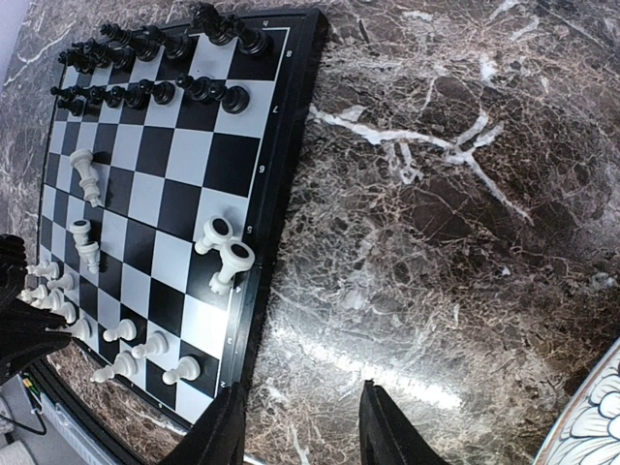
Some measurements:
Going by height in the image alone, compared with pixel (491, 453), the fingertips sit higher.
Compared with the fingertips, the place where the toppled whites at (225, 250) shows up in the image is higher.
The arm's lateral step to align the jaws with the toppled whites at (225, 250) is 3.7 centimeters to the left.
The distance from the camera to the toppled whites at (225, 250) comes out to 15.7 centimeters.
